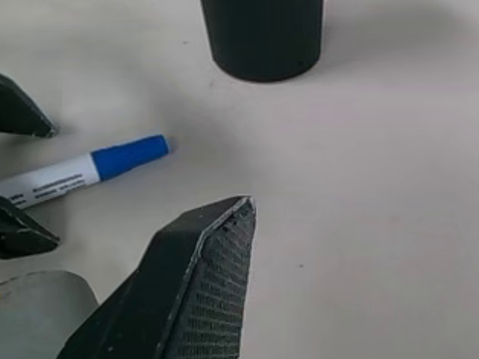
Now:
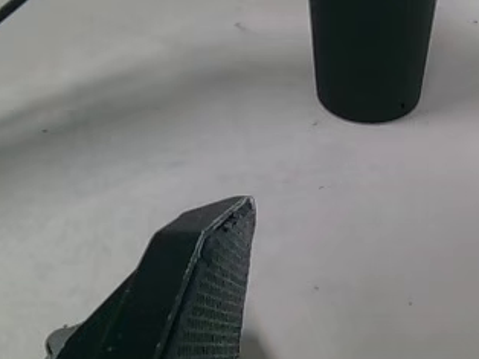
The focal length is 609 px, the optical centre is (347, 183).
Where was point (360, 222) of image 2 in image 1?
[258, 185]
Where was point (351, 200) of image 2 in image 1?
[249, 163]
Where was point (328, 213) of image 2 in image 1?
[225, 177]
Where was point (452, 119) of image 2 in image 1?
[354, 75]
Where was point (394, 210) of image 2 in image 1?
[294, 170]
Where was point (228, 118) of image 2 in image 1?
[116, 83]
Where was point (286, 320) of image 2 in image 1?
hidden
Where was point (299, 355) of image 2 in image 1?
hidden
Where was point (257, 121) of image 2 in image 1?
[148, 85]
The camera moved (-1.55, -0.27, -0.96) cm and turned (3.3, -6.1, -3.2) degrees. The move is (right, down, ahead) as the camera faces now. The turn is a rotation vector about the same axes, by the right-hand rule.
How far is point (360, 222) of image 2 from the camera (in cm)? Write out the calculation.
Same point in image 1: (258, 185)
Lens distortion: small
Without the rotation = (258, 185) rotated by (-3.3, 6.1, 3.2) degrees = (322, 217)
Shift in x = 322 − 360 = -38 px
Pixels from centre = 322 − 347 = -25 px
Depth = (focal length × move right − pixels from centre × move ahead) ÷ shift = (609 × (-1.55) − (-25) × (-0.96)) ÷ (-38) = (-943.95 − 24) ÷ (-38) = -967.95 ÷ (-38) = 25.5 cm
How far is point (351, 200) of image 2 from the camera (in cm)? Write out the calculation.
Same point in image 1: (249, 163)
Lens distortion: small
Without the rotation = (249, 163) rotated by (-3.3, 6.1, 3.2) degrees = (315, 195)
Shift in x = 315 − 351 = -36 px
Pixels from centre = 315 − 347 = -32 px
Depth = (focal length × move right − pixels from centre × move ahead) ÷ shift = (609 × (-1.55) − (-32) × (-0.96)) ÷ (-36) = (-943.95 − 30.72) ÷ (-36) = -974.67 ÷ (-36) = 27.1 cm
